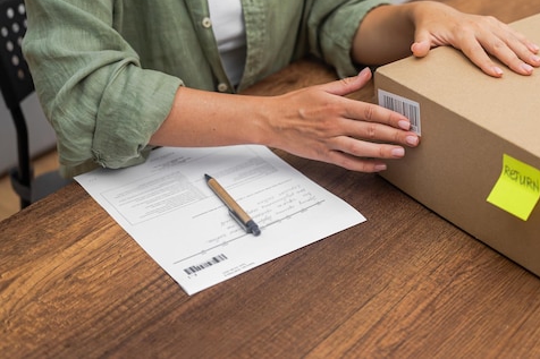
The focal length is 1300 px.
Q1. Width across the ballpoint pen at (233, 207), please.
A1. 0.01 m

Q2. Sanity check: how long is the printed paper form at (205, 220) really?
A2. 0.33 m

